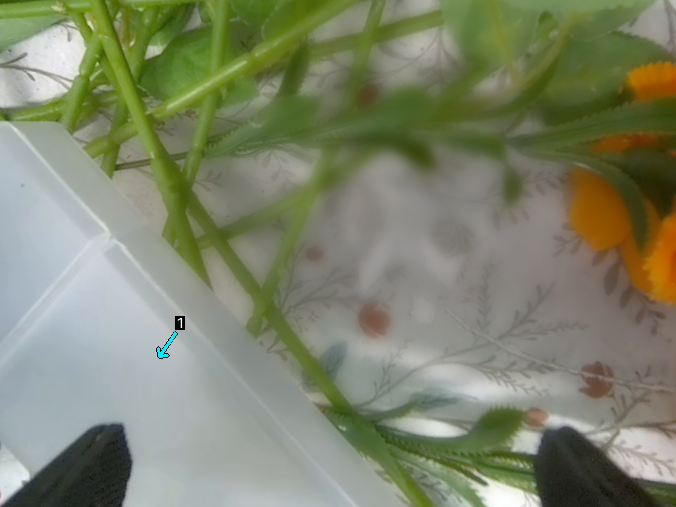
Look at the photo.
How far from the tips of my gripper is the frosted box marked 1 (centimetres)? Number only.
5.6
